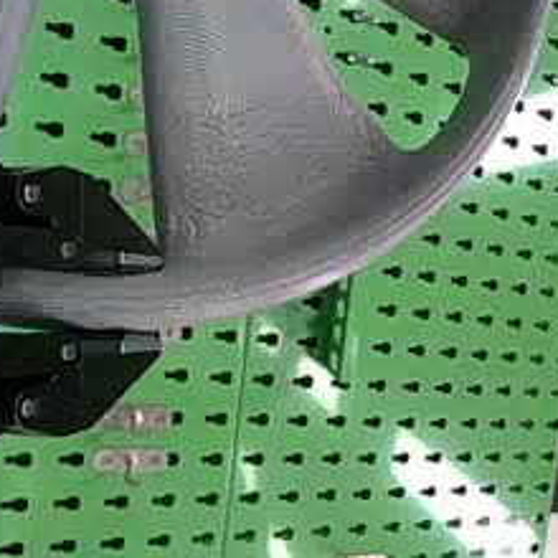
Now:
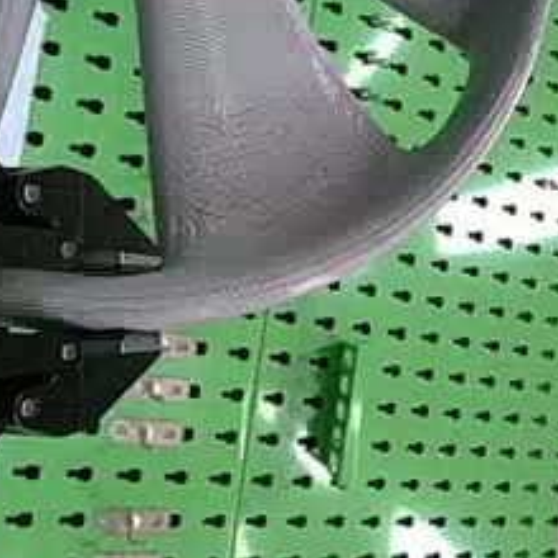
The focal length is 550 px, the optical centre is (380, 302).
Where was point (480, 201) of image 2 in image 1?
hidden
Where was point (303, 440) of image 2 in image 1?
[302, 341]
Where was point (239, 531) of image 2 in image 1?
[241, 429]
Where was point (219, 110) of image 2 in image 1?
moved
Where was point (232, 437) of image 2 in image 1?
[230, 336]
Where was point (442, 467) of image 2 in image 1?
[443, 371]
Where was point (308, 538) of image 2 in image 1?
[309, 437]
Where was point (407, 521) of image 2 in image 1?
[407, 423]
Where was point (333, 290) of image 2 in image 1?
hidden
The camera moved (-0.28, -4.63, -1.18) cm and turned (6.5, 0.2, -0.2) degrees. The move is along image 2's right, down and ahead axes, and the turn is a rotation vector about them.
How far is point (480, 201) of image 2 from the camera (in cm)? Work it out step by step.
Same point in image 1: hidden, so can't triangulate
Estimated depth ≈ 79.1 cm
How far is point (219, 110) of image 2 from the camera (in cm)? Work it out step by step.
Same point in image 1: it moved, so can't triangulate
Estimated depth ≈ 14.0 cm
